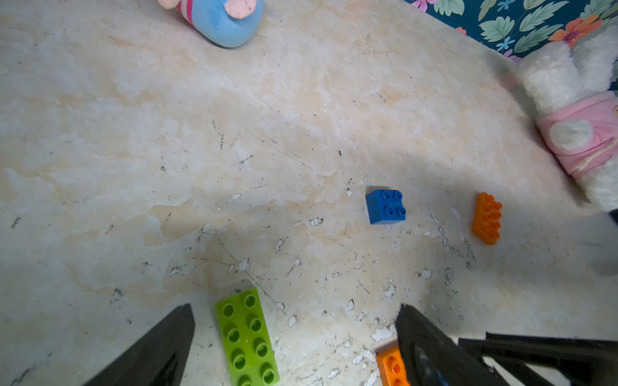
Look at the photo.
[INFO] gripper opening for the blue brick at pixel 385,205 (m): 0.037
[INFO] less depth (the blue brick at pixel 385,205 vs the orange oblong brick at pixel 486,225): blue brick
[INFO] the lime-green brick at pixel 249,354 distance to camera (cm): 15.4
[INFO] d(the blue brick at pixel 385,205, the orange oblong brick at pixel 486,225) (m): 0.166
